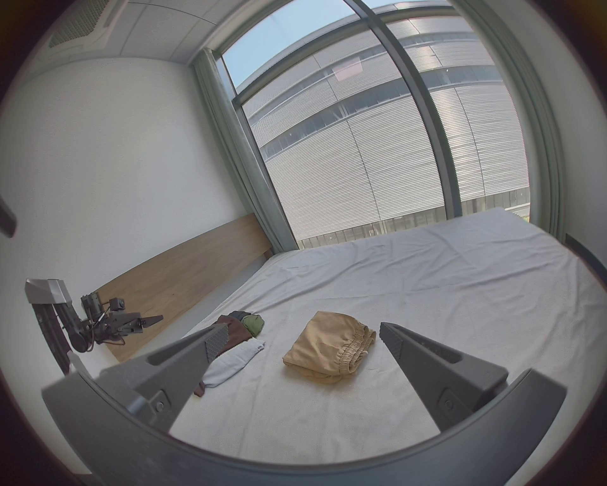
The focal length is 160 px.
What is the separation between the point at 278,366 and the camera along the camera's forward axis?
453mm

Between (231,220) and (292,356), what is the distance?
4.175 ft

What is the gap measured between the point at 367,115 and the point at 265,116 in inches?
35.71

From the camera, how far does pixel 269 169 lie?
4.787 feet

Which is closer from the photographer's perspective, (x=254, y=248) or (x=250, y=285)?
(x=250, y=285)

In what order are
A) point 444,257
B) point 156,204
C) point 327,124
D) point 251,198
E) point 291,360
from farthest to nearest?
1. point 251,198
2. point 327,124
3. point 156,204
4. point 444,257
5. point 291,360

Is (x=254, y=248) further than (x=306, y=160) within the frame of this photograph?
Yes

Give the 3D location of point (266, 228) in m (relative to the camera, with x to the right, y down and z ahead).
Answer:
(-0.349, -0.138, 1.546)

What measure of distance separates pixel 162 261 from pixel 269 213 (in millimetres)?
932

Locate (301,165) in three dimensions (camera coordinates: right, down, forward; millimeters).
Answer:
(-11, -657, 1315)

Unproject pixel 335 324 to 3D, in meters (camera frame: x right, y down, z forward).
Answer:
(0.108, 0.266, 0.500)

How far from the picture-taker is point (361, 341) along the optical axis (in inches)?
15.25

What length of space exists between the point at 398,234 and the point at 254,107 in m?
1.70

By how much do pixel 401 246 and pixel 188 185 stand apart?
1560 mm

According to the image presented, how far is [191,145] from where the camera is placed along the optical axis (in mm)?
1126

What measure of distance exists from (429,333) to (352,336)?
22.1cm

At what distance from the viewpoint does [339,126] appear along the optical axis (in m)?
1.07

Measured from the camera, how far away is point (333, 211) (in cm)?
134.9

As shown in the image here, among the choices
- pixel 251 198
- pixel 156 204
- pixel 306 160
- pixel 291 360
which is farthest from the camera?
pixel 251 198

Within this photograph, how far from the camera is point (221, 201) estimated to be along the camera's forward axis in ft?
4.41

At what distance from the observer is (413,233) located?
93.6 centimetres

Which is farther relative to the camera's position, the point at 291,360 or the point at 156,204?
the point at 156,204

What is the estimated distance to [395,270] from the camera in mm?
683
